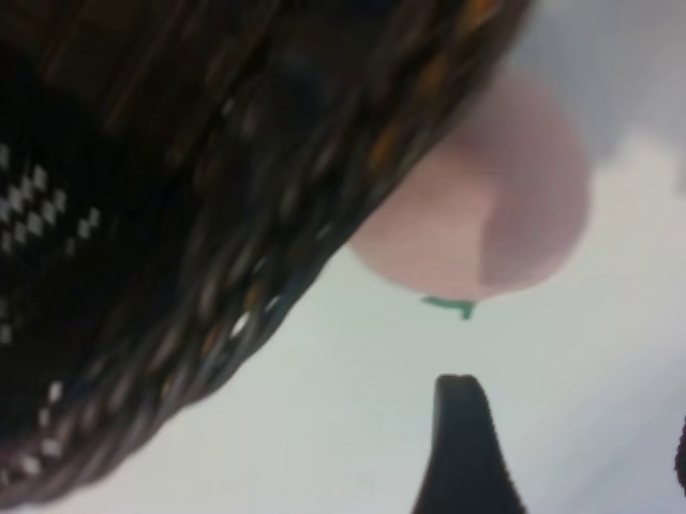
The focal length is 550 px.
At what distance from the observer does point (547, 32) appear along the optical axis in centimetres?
14.8

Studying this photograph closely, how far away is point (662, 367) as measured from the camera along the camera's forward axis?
168 millimetres

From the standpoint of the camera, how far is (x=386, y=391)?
0.572 feet

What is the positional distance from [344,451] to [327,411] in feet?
0.05

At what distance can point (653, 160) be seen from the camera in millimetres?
155

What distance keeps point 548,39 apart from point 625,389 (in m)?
0.11

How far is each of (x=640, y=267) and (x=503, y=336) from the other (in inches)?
1.74

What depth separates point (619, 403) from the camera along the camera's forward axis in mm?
172

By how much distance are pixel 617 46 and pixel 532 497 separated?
14.0cm

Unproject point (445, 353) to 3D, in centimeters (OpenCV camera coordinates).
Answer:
(3.1, 3.4, 17.1)

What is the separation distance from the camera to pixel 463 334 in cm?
16.9

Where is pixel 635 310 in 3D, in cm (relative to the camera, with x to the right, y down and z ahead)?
(8.6, 1.9, 16.5)

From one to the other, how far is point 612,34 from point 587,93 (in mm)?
16

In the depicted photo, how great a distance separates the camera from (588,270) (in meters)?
0.16

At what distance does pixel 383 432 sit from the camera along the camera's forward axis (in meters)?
0.18

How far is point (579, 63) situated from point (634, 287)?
0.07m

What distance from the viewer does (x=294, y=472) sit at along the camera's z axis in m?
0.18

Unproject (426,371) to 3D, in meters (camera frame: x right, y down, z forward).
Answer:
(0.025, 0.040, 0.172)
